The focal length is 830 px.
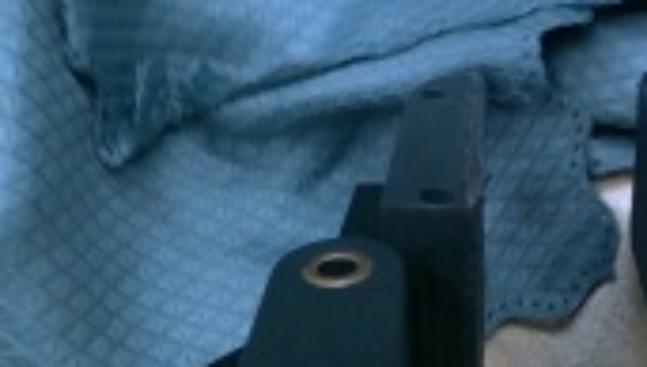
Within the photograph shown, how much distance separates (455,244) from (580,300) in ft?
0.127

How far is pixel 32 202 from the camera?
0.333 ft

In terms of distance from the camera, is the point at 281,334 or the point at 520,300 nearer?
the point at 281,334

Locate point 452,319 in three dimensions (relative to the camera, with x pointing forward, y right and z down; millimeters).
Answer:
(70, 11, 11)

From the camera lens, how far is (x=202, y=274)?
105 mm

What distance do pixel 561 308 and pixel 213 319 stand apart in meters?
0.042

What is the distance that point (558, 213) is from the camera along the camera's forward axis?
0.098 meters

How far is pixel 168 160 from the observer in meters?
0.110

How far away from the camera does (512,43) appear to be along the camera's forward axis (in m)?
0.096

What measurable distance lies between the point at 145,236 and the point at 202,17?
2.9 centimetres

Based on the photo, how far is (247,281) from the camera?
0.341ft

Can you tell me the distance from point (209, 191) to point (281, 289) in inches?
1.80

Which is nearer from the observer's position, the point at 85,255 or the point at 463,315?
the point at 463,315

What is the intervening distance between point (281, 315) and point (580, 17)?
0.184ft

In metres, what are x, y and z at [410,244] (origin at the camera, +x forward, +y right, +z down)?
(0.069, 0.007, 0.005)

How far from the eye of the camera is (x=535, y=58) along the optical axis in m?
0.095

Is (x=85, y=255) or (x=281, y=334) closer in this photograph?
(x=281, y=334)

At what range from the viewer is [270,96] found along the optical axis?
0.106m

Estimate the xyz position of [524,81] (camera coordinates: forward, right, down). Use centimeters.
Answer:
(9.7, 2.4, -1.2)

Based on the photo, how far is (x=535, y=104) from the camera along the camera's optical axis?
9.9 cm
